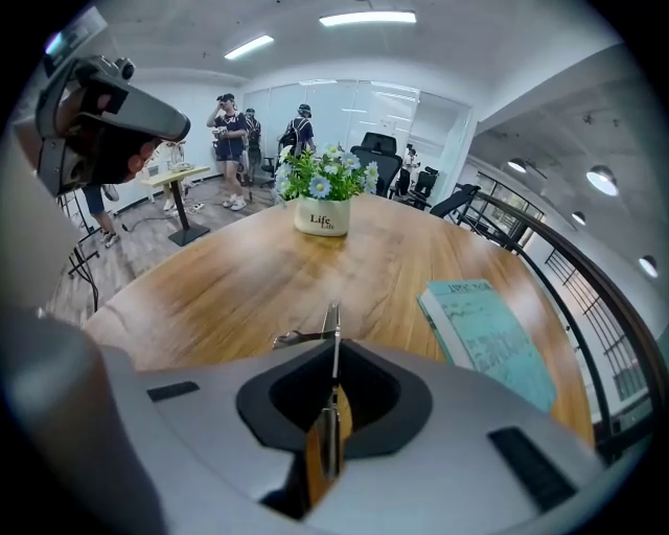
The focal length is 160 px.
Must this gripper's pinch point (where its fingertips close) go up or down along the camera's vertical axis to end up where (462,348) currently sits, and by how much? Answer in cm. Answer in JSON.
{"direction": "down", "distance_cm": 4.6}

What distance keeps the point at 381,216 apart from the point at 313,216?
262mm

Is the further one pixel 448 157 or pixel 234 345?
pixel 448 157

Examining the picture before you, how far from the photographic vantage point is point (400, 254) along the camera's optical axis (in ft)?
1.070

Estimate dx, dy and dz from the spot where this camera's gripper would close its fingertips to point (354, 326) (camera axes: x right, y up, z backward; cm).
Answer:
(2.5, -2.2, -7.6)

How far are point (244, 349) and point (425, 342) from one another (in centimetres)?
21.4

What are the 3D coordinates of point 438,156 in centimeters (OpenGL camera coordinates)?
(228.9, 251.1, -287.2)

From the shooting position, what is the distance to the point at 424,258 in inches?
13.07

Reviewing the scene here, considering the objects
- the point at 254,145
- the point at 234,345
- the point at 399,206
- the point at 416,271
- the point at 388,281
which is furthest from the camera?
the point at 254,145

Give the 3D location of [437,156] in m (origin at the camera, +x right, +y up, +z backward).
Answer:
(2.270, 2.517, -2.887)

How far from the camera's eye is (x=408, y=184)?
3534mm

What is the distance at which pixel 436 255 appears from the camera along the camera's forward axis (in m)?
0.353

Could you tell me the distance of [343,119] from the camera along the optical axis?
2304 millimetres

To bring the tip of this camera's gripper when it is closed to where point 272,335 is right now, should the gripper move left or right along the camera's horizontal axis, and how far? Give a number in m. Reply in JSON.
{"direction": "left", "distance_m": 0.067}

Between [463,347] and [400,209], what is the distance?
22.01 inches

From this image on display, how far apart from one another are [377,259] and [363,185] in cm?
14.4

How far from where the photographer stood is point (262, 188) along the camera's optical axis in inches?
115.17

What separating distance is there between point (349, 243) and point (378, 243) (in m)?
0.071

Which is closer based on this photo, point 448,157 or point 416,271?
point 416,271

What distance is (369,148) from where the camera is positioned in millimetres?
1226

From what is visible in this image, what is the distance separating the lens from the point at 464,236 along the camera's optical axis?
519mm

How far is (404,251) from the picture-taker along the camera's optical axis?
33.9 cm

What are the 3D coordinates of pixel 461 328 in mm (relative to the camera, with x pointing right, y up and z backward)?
(153, -81, -160)

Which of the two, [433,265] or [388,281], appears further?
[433,265]

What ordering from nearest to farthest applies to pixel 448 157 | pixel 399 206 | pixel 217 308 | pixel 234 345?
pixel 234 345 → pixel 217 308 → pixel 399 206 → pixel 448 157

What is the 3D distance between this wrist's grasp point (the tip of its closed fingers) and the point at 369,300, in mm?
121

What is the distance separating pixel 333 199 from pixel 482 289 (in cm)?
32.4
